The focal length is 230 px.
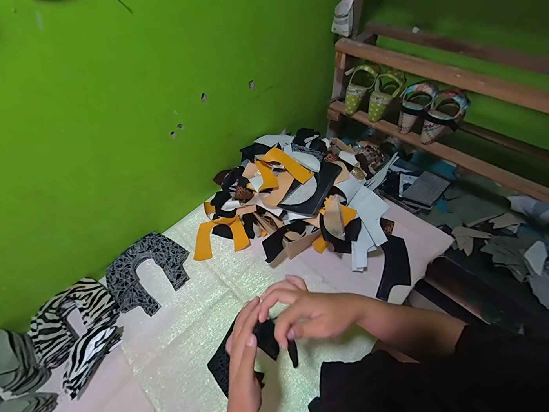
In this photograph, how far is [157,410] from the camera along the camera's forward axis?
0.474 meters

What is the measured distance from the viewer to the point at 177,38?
1.494 ft

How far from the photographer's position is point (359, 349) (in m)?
0.506

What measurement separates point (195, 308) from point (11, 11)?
59.6 centimetres

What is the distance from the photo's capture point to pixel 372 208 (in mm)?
550

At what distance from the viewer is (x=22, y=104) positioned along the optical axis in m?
0.362

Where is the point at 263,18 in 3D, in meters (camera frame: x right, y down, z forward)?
(-0.027, -0.459, 0.571)

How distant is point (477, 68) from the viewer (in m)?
0.656

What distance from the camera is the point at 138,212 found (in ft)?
2.042

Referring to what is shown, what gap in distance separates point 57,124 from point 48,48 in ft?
0.382

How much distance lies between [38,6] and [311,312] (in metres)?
0.548

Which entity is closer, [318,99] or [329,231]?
[329,231]

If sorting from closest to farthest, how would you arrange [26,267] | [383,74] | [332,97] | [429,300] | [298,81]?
[26,267] → [383,74] → [298,81] → [332,97] → [429,300]

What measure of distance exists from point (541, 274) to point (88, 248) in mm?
1248

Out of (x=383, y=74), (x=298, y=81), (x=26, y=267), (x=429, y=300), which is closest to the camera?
(x=26, y=267)

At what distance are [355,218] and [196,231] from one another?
0.457 m

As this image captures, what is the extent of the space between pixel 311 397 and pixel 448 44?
0.959 metres

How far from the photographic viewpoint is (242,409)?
0.921 feet

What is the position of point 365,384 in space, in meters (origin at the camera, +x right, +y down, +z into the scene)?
(0.130, 0.254, 0.332)

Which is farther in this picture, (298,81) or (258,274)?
(298,81)

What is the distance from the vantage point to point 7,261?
463 mm

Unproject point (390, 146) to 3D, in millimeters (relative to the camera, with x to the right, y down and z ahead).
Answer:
(529, -268, 1061)
